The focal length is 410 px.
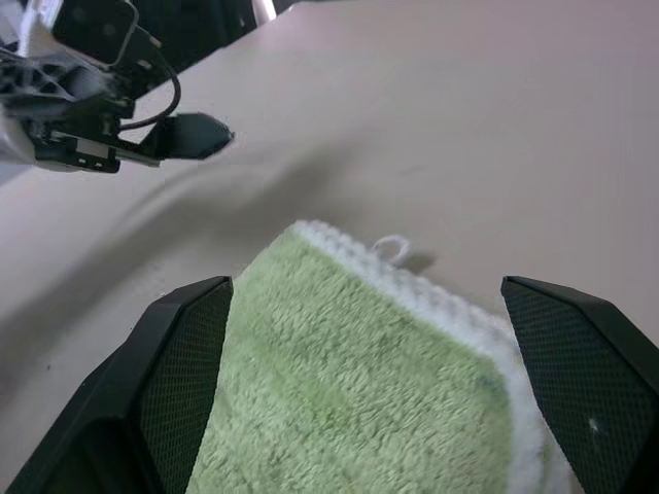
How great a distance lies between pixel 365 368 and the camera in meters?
0.171

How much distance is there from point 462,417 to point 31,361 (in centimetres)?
25.2

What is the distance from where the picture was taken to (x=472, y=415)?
0.142 metres

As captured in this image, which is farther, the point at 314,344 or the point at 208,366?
the point at 314,344

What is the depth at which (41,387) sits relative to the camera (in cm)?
23.0

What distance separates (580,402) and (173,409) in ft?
0.232

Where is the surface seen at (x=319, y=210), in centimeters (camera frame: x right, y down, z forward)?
(-0.3, -2.4, 26.8)

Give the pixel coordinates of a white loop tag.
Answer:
[391, 248]

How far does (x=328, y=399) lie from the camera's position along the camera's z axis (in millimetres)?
169

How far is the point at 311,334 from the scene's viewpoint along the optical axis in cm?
19.0

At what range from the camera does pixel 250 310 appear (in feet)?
0.696

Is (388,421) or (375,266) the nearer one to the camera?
(388,421)

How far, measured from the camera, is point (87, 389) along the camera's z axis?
5.9cm

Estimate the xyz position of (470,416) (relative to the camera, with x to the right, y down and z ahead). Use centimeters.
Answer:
(5.1, 6.0, 14.2)

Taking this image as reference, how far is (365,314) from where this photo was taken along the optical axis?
0.188 metres

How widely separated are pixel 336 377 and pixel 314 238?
84 millimetres

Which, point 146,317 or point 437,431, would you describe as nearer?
point 146,317
